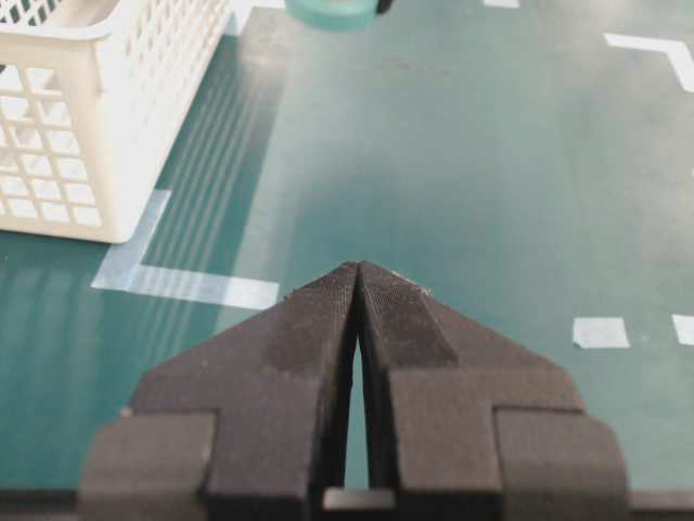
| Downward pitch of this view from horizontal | 46° |
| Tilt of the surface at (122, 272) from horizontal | 1° |
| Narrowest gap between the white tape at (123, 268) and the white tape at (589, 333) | 142 mm |
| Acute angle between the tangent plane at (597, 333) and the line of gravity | 90° |
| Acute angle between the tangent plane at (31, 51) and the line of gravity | 10° |
